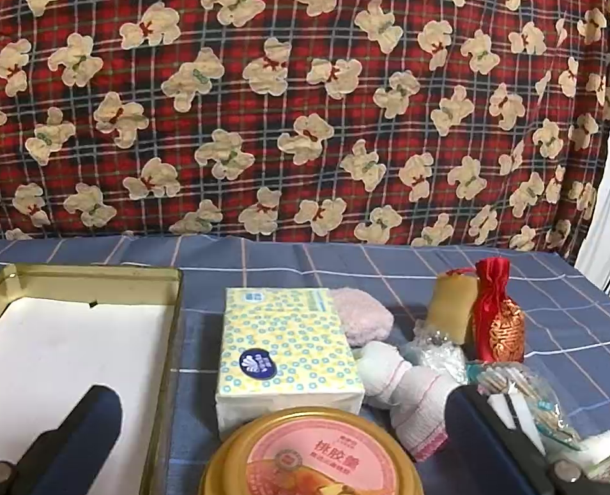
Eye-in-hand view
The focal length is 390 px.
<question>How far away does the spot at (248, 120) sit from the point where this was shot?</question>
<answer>482 mm</answer>
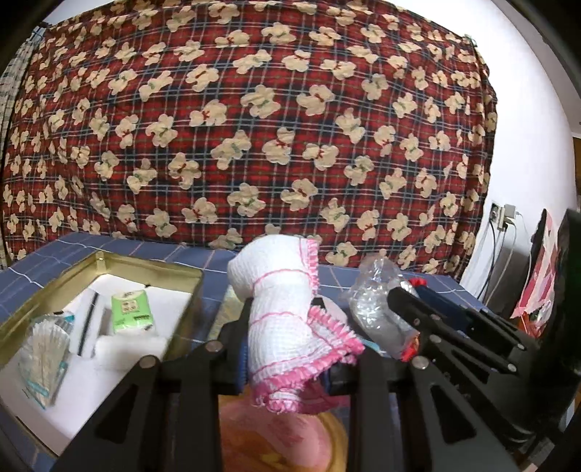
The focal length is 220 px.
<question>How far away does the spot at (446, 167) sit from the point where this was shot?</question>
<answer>451 mm</answer>
